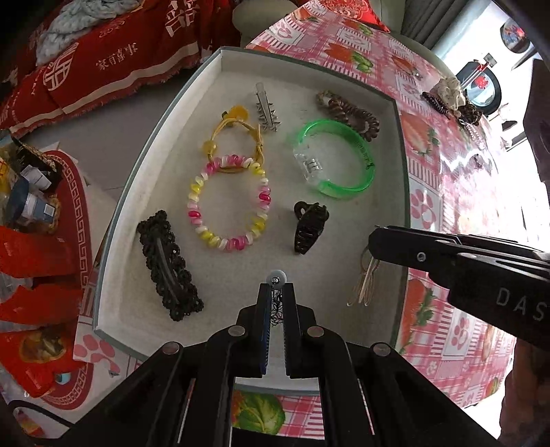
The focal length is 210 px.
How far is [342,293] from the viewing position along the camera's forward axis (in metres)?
0.16

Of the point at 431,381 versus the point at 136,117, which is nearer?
the point at 431,381

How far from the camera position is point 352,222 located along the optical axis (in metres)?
0.17

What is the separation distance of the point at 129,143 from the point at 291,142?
0.89 m

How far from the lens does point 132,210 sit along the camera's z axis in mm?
127

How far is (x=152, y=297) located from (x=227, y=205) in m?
0.09

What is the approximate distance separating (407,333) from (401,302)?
6.8 cm

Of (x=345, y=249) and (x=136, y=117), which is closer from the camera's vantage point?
(x=345, y=249)

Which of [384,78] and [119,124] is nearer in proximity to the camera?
[384,78]

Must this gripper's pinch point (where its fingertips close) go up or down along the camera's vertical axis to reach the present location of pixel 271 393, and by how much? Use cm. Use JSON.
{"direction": "down", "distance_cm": 6.4}

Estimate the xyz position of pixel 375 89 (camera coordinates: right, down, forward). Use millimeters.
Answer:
(112, -166, 181)

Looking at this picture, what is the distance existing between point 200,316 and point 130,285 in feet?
0.20

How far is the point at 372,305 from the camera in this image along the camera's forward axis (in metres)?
0.16

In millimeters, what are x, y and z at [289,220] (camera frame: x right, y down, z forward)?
(9, -11, 160)

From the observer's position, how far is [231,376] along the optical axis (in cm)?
6.0

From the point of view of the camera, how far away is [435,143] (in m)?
0.23

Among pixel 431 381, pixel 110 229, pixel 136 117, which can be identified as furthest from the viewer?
pixel 136 117

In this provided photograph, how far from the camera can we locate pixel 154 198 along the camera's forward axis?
148 mm

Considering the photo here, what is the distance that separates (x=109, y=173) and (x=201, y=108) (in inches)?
32.00

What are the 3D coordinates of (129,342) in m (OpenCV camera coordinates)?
(-0.100, 0.073, 0.104)

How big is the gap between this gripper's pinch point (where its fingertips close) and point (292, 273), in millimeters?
26

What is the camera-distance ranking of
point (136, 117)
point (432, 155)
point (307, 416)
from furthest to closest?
point (136, 117) → point (432, 155) → point (307, 416)

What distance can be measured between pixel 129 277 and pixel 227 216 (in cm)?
9.1

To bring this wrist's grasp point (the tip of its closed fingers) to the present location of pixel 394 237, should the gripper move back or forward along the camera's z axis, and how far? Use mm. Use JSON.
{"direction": "back", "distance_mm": 25}

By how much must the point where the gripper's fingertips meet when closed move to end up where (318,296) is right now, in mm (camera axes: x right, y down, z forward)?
(31, 11, 22)

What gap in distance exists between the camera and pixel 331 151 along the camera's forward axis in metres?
0.18

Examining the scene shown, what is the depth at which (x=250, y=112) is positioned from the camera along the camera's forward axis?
17.7 centimetres
